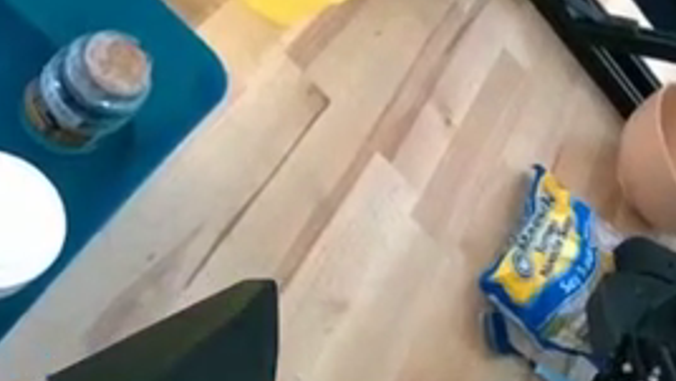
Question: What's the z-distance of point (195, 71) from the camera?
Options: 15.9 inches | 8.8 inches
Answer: 15.9 inches

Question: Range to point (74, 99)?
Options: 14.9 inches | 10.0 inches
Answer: 14.9 inches

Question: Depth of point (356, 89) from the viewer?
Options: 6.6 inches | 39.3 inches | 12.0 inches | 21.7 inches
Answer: 21.7 inches

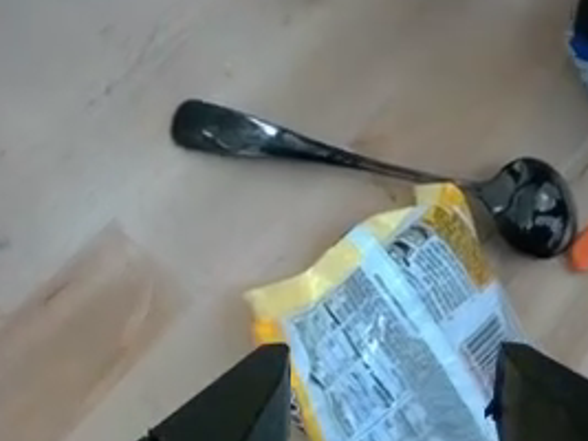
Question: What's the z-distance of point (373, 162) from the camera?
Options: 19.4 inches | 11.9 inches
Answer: 11.9 inches

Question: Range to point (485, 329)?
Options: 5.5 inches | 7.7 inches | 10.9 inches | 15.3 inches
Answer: 10.9 inches

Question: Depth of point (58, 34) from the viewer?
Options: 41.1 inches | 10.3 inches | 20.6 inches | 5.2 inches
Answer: 10.3 inches

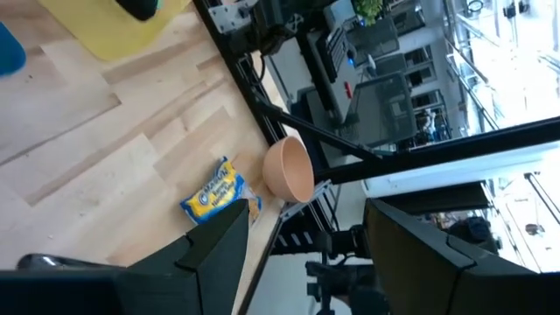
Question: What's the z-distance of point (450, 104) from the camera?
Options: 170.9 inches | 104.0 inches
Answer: 170.9 inches

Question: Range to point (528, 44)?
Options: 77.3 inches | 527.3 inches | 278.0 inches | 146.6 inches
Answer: 146.6 inches

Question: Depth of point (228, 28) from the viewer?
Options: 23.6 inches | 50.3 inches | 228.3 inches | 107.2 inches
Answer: 23.6 inches

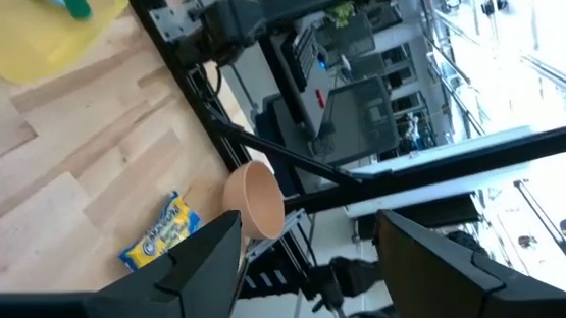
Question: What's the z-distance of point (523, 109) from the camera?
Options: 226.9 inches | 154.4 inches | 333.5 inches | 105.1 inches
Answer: 154.4 inches

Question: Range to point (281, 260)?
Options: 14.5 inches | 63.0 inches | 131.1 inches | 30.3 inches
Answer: 30.3 inches

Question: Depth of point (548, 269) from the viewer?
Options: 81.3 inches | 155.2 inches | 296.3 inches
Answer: 155.2 inches

